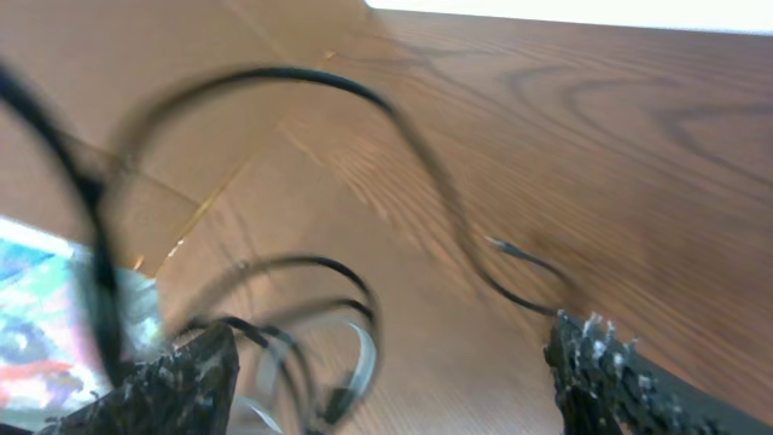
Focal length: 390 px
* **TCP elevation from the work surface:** 28.1 cm
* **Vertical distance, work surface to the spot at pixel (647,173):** 0.0 cm
